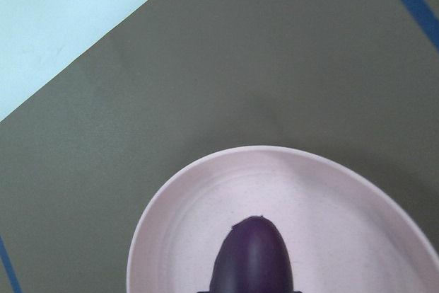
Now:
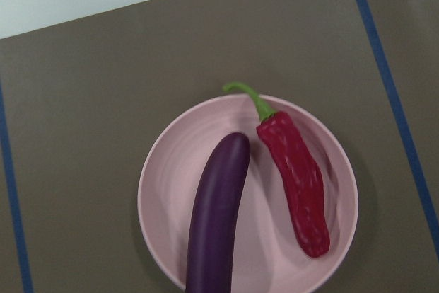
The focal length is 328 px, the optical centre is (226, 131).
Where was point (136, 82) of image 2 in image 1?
[99, 167]
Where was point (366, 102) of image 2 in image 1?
[415, 111]
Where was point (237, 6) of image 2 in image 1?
[186, 28]
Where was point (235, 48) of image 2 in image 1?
[197, 87]
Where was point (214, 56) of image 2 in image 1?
[175, 107]
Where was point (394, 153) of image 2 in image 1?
out of view
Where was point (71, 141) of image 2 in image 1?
[55, 255]
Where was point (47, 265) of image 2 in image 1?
out of view
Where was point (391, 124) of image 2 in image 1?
out of view
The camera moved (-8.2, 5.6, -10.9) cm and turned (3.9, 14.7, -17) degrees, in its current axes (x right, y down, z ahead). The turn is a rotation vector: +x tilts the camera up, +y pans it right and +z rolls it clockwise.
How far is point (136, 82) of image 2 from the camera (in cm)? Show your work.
Same point in image 1: (99, 167)
Lens distortion: small
With the camera's turn undone = (99, 167) rotated by (-3.9, -14.7, 17) degrees = (-21, 138)
Parallax in x = -21 − 136 = -157 px
Pixels from centre = -21 − 226 = -247 px
Depth = (focal length × move right − pixels from centre × move ahead) ÷ parallax = (328 × (-8.2) − (-247) × (-10.9)) ÷ (-157) = (-2689.6 − 2692.3) ÷ (-157) = -5381.9 ÷ (-157) = 34.3 cm
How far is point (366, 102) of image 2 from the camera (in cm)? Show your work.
Same point in image 1: (415, 111)
Lens distortion: small
With the camera's turn undone = (415, 111) rotated by (-3.9, -14.7, 17) degrees = (312, 173)
Parallax in y = 173 − 102 = 71 px
Pixels from centre = 173 − 131 = 42 px
Depth = (focal length × move down − pixels from centre × move ahead) ÷ parallax = (328 × 5.6 − 42 × (-10.9)) ÷ 71 = (1836.8 − (-457.8)) ÷ 71 = 2294.6 ÷ 71 = 32.3 cm
